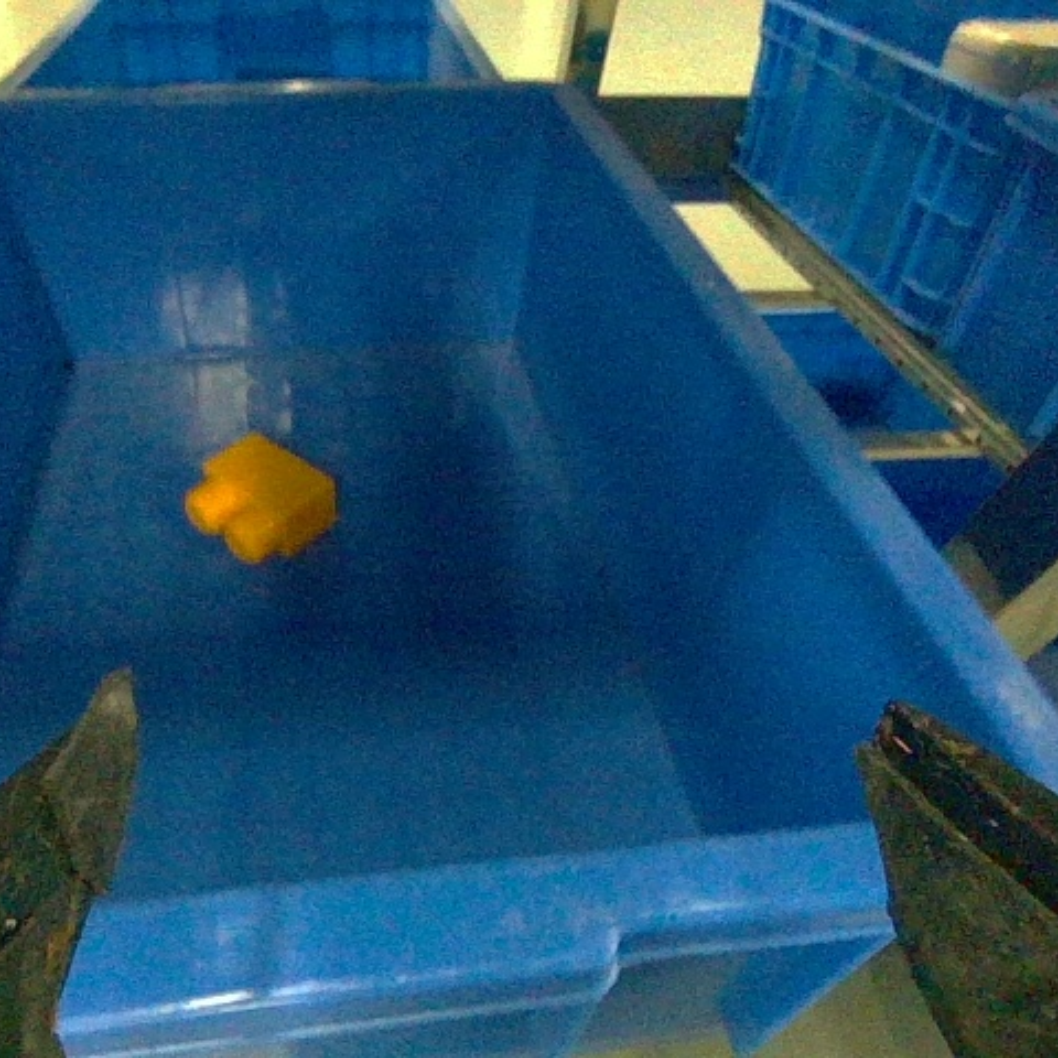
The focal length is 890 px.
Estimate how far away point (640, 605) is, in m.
0.42
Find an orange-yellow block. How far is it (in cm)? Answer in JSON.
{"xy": [261, 497], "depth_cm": 45.4}
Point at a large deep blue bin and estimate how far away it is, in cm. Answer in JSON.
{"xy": [353, 935], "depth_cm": 16.0}
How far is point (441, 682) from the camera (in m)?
0.41
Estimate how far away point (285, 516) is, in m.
0.45
